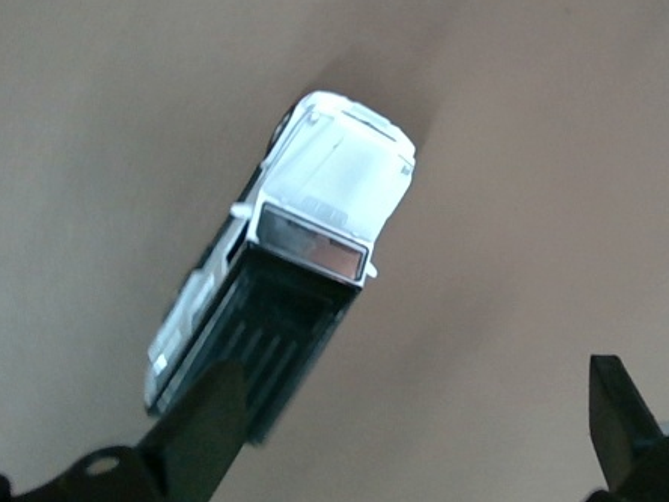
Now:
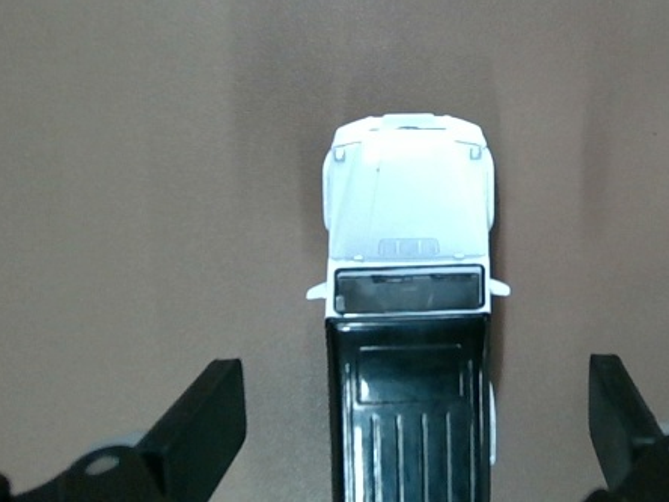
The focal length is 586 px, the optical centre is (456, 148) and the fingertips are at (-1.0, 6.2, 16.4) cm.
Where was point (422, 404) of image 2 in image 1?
[280, 328]
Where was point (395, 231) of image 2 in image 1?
[322, 195]
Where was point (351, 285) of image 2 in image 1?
[270, 219]
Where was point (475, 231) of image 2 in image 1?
[375, 223]
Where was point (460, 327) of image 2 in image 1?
[338, 289]
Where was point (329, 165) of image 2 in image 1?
[299, 119]
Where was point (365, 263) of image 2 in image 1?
[287, 206]
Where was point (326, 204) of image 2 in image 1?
[278, 146]
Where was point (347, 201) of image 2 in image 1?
[299, 155]
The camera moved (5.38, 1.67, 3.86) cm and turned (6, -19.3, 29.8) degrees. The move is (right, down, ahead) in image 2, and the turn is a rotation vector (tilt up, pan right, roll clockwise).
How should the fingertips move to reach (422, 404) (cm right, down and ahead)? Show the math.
Match in image 1: (280, 328)
Lens distortion: small
Without the rotation = (280, 328) rotated by (-6, 19.3, -29.8) degrees = (602, 408)
Shift in x = 602 - 422 = 180 px
Pixels from centre = 602 - 456 = 146 px
Depth = (focal length * move right - pixels from centre * move ahead) / shift = (586 * 5.38 - 146 * 3.86) / 180 = (3152.68 - 563.56) / 180 = 2589.12 / 180 = 14.4 cm
Right of the camera = (x - centre x) * depth / focal length = (422 - 456) * 14.4 / 586 = -0.8 cm
Down from the camera = (y - centre y) * depth / focal length = (404 - 148) * 14.4 / 586 = 6.3 cm
Offset = (right, down, depth) - fingertips = (-0.8, 6.3, 14.4) - (-1.0, 6.2, 16.4) = (0.2, 0.1, -2.0) cm
If I closed now, would that point be between the fingertips? yes
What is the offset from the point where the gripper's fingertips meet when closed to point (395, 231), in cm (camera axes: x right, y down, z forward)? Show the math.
Match in image 1: (322, 195)
Lens distortion: small
Without the rotation = (322, 195) rotated by (-6, 19.3, -29.8) degrees = (570, 265)
Shift in x = 570 - 395 = 175 px
Pixels from centre = 570 - 456 = 114 px
Depth = (focal length * move right - pixels from centre * move ahead) / shift = (586 * 5.38 - 114 * 3.86) / 175 = (3152.68 - 440.04) / 175 = 2712.64 / 175 = 15.5 cm
Right of the camera = (x - centre x) * depth / focal length = (395 - 456) * 15.5 / 586 = -1.6 cm
Down from the camera = (y - centre y) * depth / focal length = (231 - 148) * 15.5 / 586 = 2.2 cm
Offset = (right, down, depth) - fingertips = (-1.6, 2.2, 15.5) - (-1.0, 6.2, 16.4) = (-0.6, -4.0, -0.9) cm
If I closed now, would that point be between the fingertips? no
